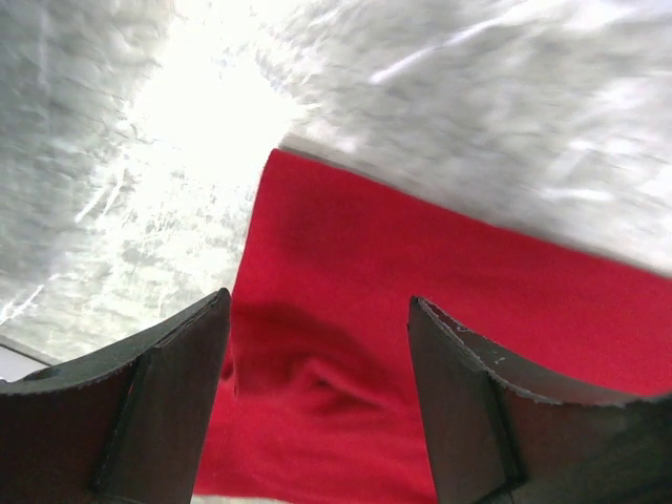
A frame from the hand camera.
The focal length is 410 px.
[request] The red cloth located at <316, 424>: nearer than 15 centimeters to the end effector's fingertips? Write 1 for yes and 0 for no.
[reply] 1
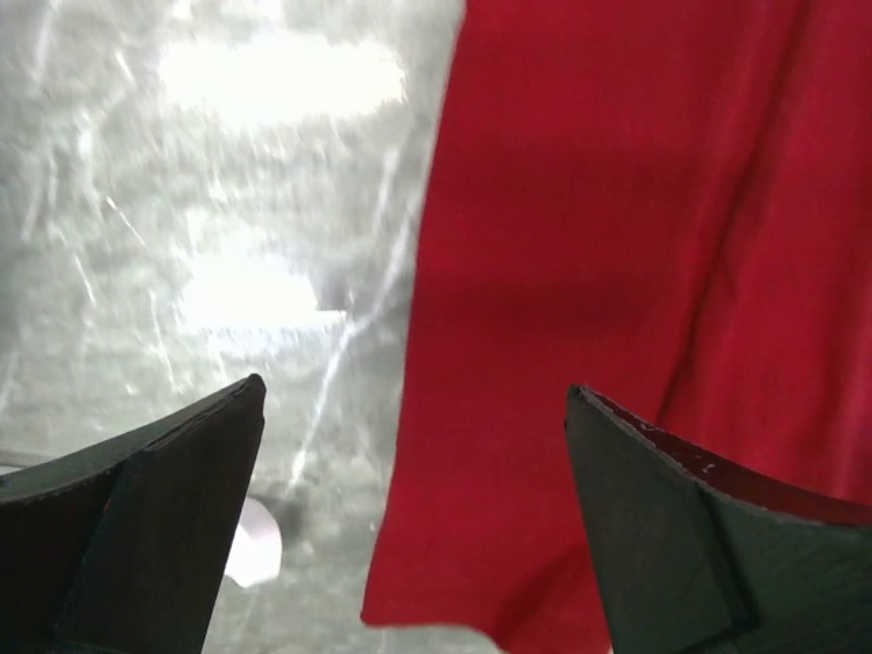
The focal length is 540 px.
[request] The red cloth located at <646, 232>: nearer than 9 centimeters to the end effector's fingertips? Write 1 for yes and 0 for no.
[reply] 0
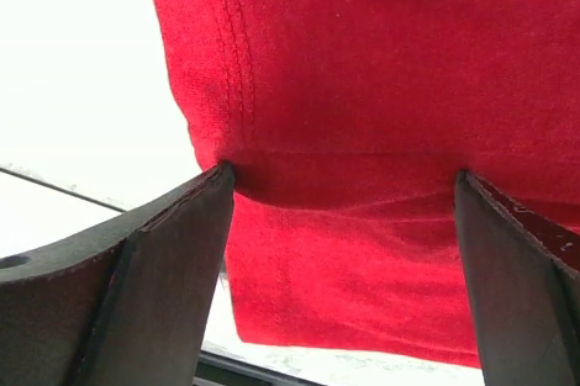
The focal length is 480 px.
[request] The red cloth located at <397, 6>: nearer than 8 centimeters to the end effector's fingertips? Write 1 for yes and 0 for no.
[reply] 1
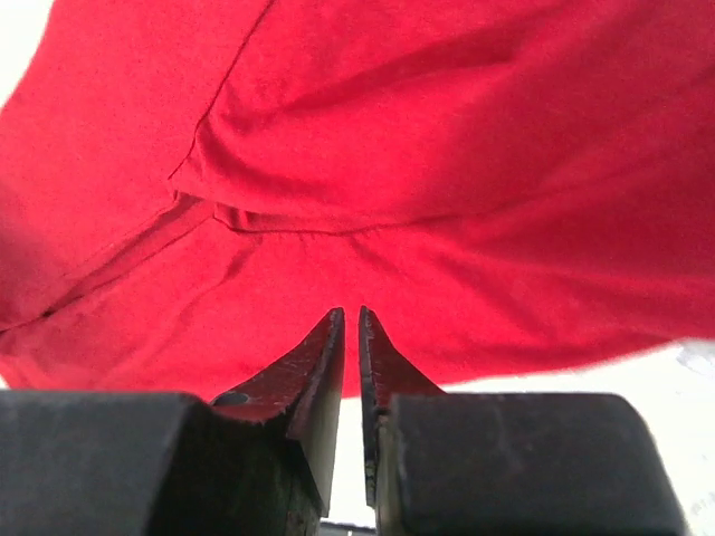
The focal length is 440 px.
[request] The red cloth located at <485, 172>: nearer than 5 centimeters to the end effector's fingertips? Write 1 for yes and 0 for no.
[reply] 0
